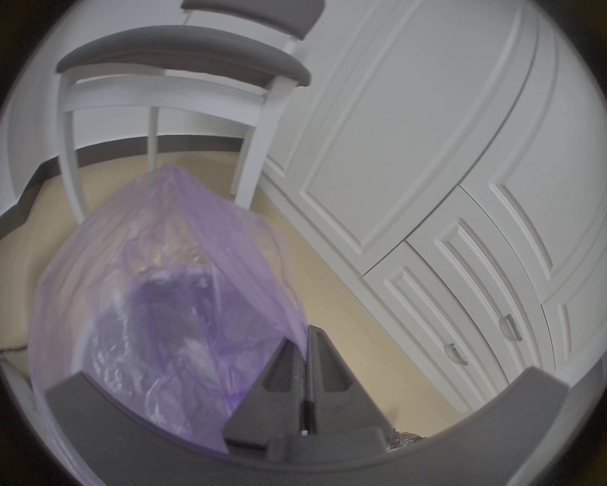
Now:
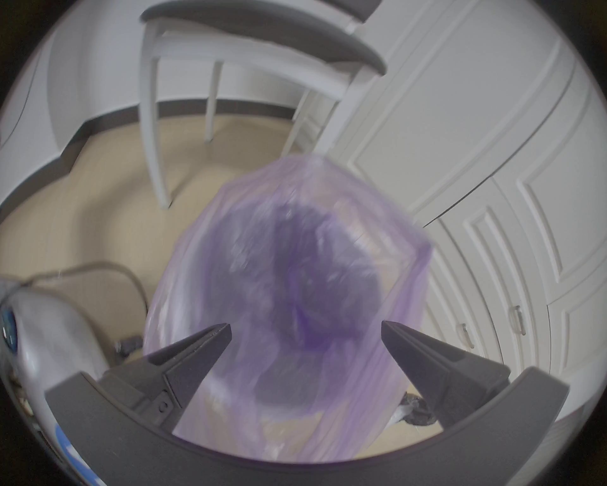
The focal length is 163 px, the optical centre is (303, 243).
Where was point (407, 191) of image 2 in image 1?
[366, 216]
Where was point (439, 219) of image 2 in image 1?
[406, 241]
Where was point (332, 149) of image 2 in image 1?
[283, 179]
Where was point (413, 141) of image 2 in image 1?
[365, 160]
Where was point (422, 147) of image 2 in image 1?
[376, 165]
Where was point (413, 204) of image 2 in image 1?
[374, 229]
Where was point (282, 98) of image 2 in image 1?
[232, 131]
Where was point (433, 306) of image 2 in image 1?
[415, 333]
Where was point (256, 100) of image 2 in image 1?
[205, 134]
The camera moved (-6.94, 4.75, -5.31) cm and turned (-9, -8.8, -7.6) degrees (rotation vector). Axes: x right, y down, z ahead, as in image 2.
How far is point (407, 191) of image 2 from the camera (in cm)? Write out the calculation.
Same point in image 1: (366, 216)
Lens distortion: too large to triangulate
Estimated depth ≈ 44.0 cm
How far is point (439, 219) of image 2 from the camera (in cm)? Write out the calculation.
Same point in image 1: (406, 241)
Lens distortion: too large to triangulate
Estimated depth ≈ 38.3 cm
